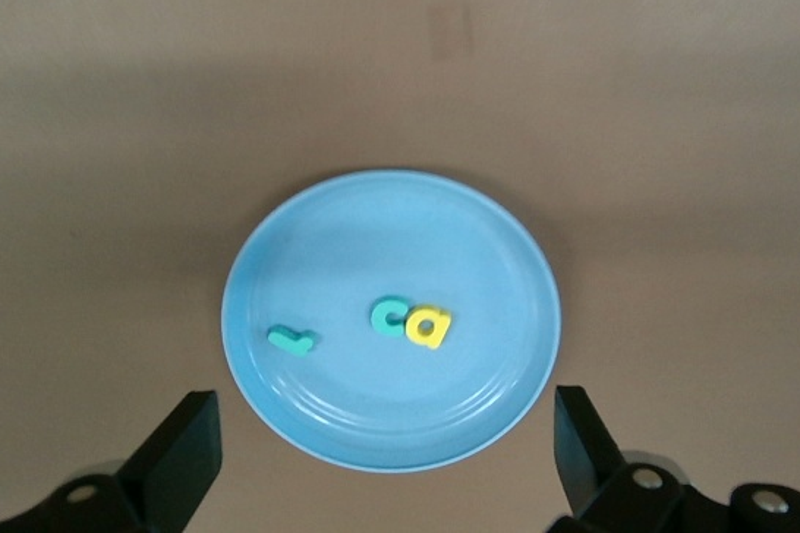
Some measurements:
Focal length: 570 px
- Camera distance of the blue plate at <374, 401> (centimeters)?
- Approximately 36.5 cm.
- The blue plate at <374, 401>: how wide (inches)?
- Approximately 7.7 in.
